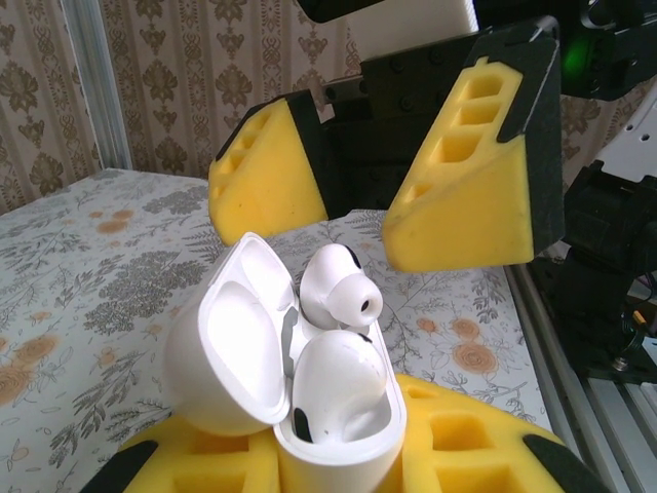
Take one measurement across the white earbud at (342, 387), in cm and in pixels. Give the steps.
Real size ≈ 1.5 cm
Edge pixels: (293, 387), (385, 387)
Size in the image = 385 − 293 = 92 px
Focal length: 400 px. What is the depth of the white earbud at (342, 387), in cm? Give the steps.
Distance from the camera = focal length × real size ÷ size in the image = 400 × 1.5 ÷ 92 = 6.5 cm
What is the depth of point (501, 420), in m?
0.066
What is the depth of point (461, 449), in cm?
6.9
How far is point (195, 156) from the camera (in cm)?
77.8
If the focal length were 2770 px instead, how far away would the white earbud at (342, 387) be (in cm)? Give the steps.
Distance from the camera = focal length × real size ÷ size in the image = 2770 × 1.5 ÷ 92 = 45.2 cm
